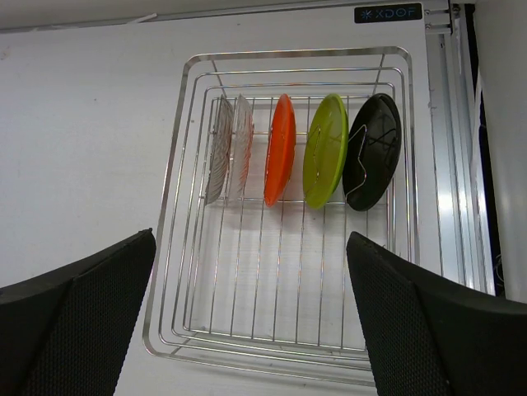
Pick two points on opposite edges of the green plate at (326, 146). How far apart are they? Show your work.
True size ≈ 14.1 cm
Edges: (315, 207), (336, 94)
Size in pixels = √((336 − 315)² + (207 − 94)²) = 115 px
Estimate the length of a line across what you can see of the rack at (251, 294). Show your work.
True size ≈ 44.2 cm
Edges: (268, 372), (315, 50)
Size in pixels = √((315 − 268)² + (372 − 50)²) = 325 px
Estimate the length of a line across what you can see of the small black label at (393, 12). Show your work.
True size ≈ 10.9 cm
Edges: (355, 15), (421, 11)
Size in pixels = √((421 − 355)² + (15 − 11)²) = 66 px
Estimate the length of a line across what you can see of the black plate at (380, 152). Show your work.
True size ≈ 14.0 cm
Edges: (363, 210), (382, 94)
Size in pixels = √((382 − 363)² + (210 − 94)²) = 118 px
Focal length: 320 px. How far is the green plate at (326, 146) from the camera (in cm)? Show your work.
Depth = focal length × true size / size in pixels = 320 × 14.1 / 115 = 39.2 cm
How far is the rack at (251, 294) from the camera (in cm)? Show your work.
Depth = focal length × true size / size in pixels = 320 × 44.2 / 325 = 43.5 cm
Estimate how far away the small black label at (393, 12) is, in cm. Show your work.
Depth = focal length × true size / size in pixels = 320 × 10.9 / 66 = 52.8 cm
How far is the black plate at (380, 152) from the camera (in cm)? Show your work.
Depth = focal length × true size / size in pixels = 320 × 14.0 / 118 = 38.0 cm
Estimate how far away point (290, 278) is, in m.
0.469
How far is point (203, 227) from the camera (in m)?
0.512
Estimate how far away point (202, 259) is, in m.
0.500
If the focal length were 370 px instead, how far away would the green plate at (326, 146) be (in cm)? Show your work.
Depth = focal length × true size / size in pixels = 370 × 14.1 / 115 = 45.4 cm
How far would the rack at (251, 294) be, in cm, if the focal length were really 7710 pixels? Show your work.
Depth = focal length × true size / size in pixels = 7710 × 44.2 / 325 = 1048.6 cm
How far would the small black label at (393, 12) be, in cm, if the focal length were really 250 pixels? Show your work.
Depth = focal length × true size / size in pixels = 250 × 10.9 / 66 = 41.3 cm
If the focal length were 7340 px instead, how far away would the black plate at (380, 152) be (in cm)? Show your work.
Depth = focal length × true size / size in pixels = 7340 × 14.0 / 118 = 870.8 cm
